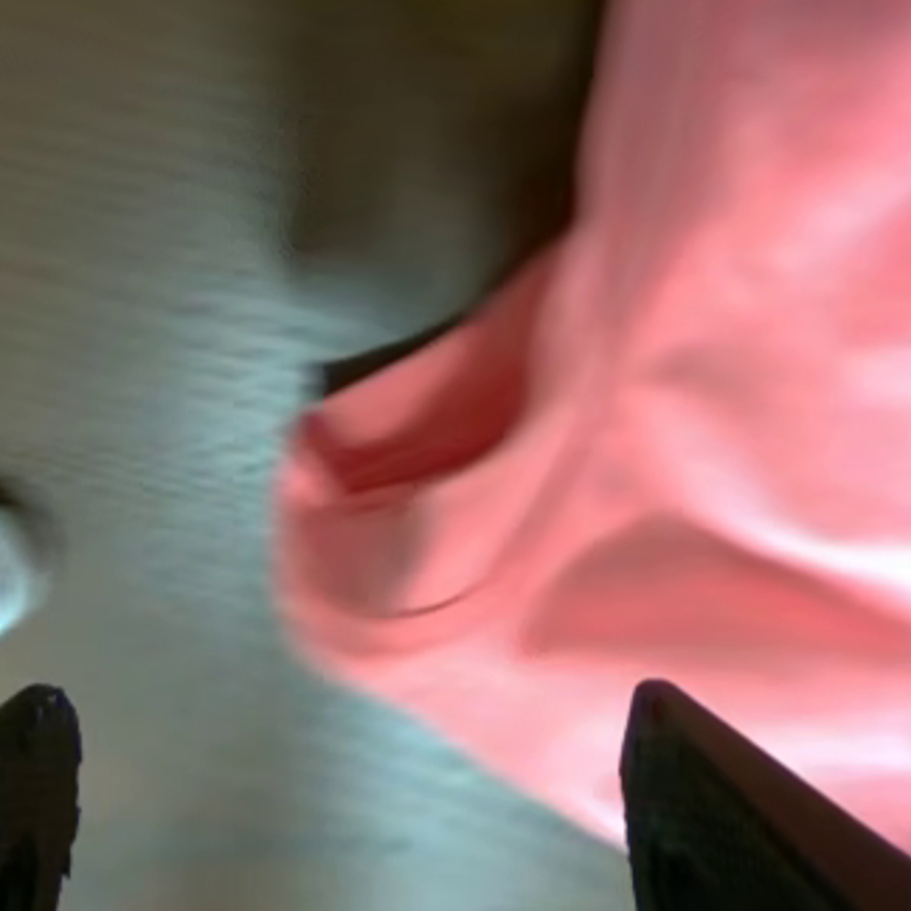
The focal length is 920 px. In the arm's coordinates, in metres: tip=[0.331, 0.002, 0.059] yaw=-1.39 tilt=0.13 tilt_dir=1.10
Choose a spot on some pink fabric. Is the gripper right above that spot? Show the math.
Pink fabric: pixel (783, 462)
Where the gripper would land: (366, 455)
Error right in the picture ≈ 0.068 m
Error up in the picture ≈ 0.005 m
Picture right, in the arm's axes = (cos(yaw), sin(yaw)) = (cos(-1.39), sin(-1.39)) = (0.180, -0.984)
Picture up, in the arm's axes = (-sin(yaw), cos(yaw)) = (0.984, 0.180)
Move = error right × picture right + error up × picture up = 0.068 × (0.180, -0.984) + 0.005 × (0.984, 0.180) = (0.017, -0.066) m
Goal = tip + move = (0.331, 0.002) + (0.017, -0.066) = (0.348, -0.064) m
Length of the move = √(0.017² + (-0.066)²) = 0.068 m
Lined up (within 0.02 m)? 0.068 ≥ 0.02, so no
